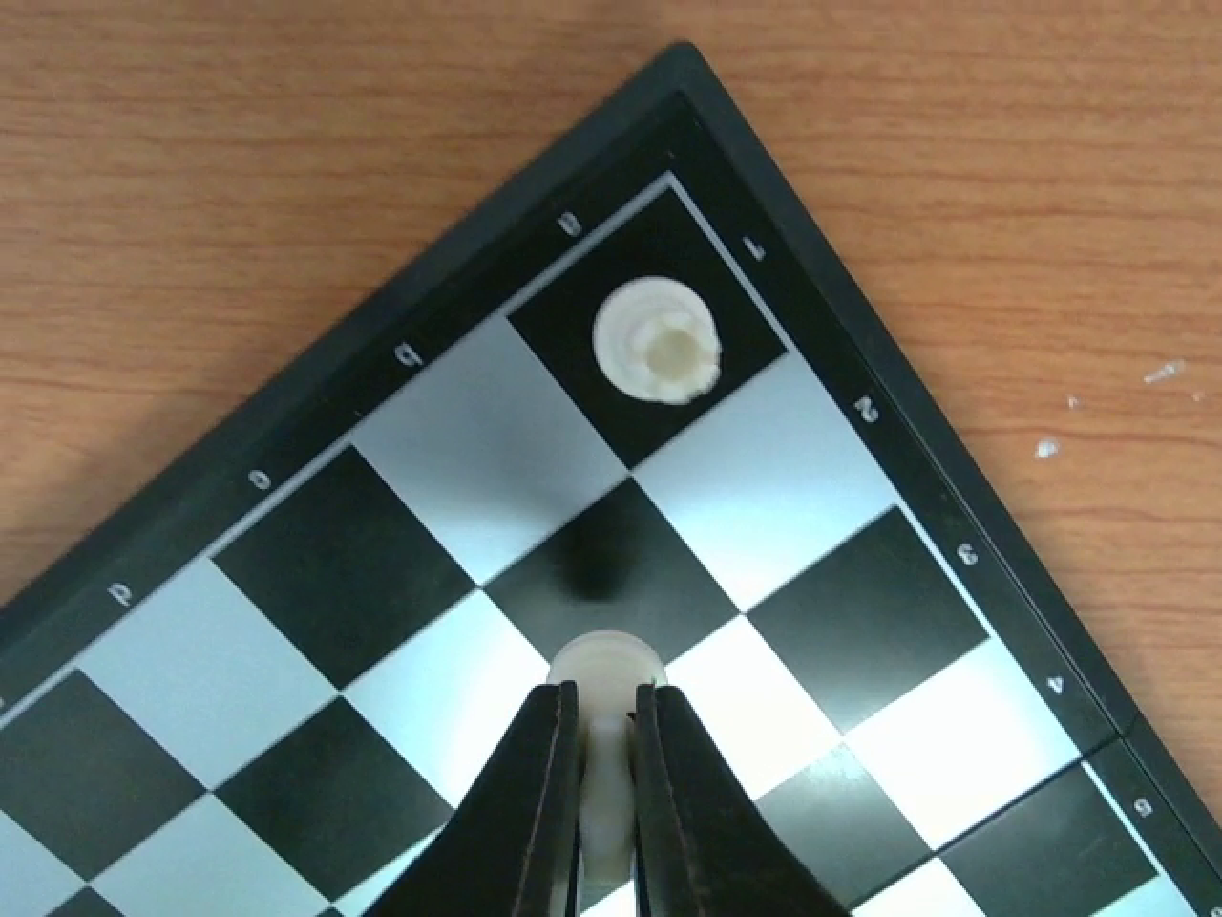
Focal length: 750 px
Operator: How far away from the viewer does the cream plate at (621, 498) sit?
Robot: not in the image
